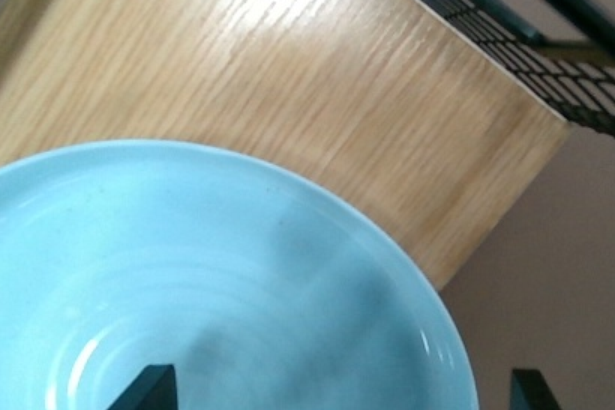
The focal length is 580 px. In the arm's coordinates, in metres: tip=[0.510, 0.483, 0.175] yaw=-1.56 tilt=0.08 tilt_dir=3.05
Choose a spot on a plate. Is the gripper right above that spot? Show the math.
Plate: at (204, 322)
Where the gripper would land: (352, 356)
Gap right in the image ~ -0.045 m
Gap up in the image ~ 0.011 m
Image right, in the arm's axes = (cos(yaw), sin(yaw)) = (cos(-1.56), sin(-1.56)) = (0.011, -1.000)
Image up, in the arm's axes = (-sin(yaw), cos(yaw)) = (1.000, 0.011)
Move = gap right * image right + gap up * image up = -0.045 * (0.011, -1.000) + 0.011 * (1.000, 0.011) = (0.011, 0.045) m
New position = tip + move = (0.510, 0.483) + (0.011, 0.045) = (0.521, 0.528) m
Length of the move = sqrt(0.011**2 + 0.045**2) = 0.046 m
Lined up (within 0.02 m)? 0.046 >= 0.02, so no
